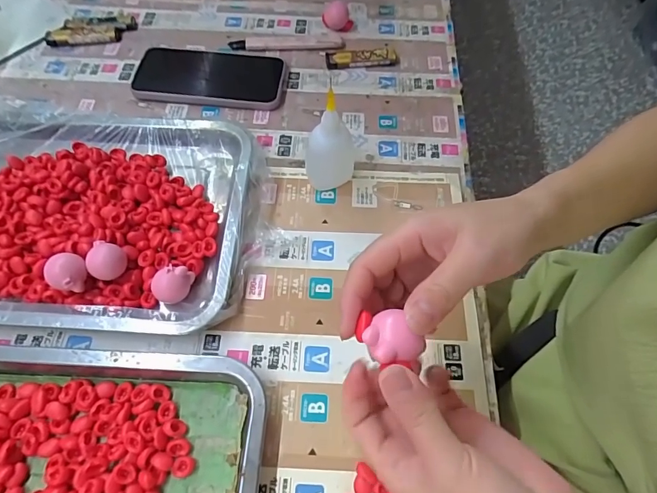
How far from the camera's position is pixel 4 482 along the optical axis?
0.909ft

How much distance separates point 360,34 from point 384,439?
468 millimetres

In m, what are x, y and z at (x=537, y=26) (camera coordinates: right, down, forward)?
(0.855, -0.899, 1.726)

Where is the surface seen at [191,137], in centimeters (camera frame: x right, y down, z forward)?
(-13.3, -10.6, 40.4)

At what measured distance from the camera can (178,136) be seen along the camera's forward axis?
1.343ft

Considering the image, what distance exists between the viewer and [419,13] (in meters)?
0.54

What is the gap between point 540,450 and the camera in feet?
1.07

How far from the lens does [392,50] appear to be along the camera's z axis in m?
0.49

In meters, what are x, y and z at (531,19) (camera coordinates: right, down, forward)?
(0.846, -0.942, 1.755)

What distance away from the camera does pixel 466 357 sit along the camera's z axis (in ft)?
1.07

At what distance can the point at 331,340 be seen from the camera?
33.2 cm

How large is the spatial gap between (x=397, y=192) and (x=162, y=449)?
28.7 centimetres

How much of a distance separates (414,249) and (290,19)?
431 millimetres

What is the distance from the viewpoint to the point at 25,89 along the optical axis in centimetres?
47.0

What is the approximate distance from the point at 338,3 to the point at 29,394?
494 millimetres

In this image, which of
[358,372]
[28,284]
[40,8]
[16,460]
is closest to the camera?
[358,372]

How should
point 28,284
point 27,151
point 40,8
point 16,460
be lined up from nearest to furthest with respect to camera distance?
point 16,460
point 28,284
point 27,151
point 40,8

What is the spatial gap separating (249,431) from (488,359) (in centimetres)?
18.9

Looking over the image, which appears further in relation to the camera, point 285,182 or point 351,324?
point 285,182

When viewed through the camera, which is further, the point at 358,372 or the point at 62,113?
the point at 62,113

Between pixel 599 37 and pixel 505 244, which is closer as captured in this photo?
pixel 505 244

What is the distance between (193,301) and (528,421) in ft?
0.95

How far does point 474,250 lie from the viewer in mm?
208
